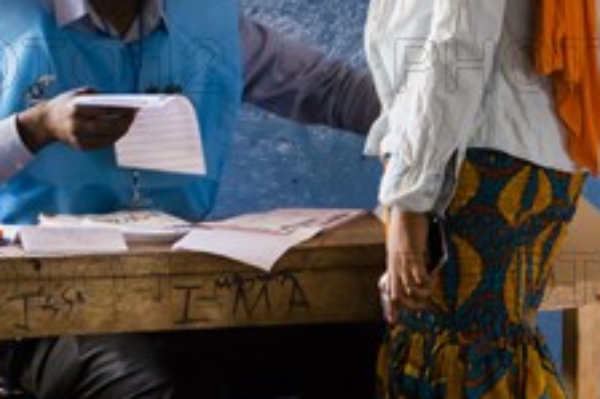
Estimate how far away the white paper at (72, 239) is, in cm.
400.4
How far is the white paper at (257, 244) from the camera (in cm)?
405.5
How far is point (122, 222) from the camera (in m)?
4.227
